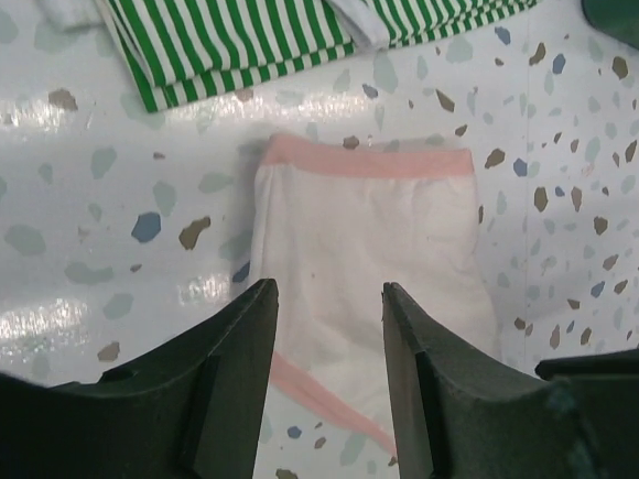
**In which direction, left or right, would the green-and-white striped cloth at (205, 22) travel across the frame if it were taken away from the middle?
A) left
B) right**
A)

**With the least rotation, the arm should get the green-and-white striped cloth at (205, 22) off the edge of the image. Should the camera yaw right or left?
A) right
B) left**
A)

